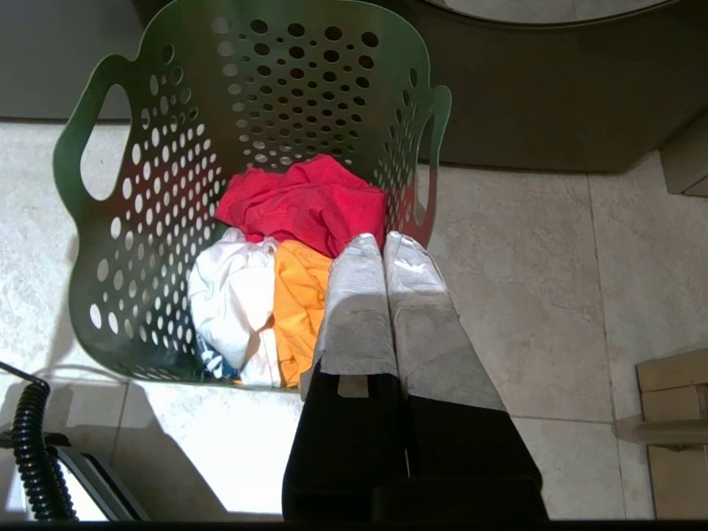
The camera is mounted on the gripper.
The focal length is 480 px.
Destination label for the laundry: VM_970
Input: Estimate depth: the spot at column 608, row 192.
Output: 802 millimeters
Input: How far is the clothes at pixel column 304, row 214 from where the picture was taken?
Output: 572 millimeters
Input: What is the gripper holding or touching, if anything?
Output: The gripper's fingers are close together at the edge of the clothes, but it isn't clear that they are holding anything.
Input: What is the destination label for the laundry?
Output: The destination label for the laundry is VM_970.
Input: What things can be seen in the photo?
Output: Basket, clothes, gripper, coiled black cable, tiled floor
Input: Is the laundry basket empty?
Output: No, it isn't.
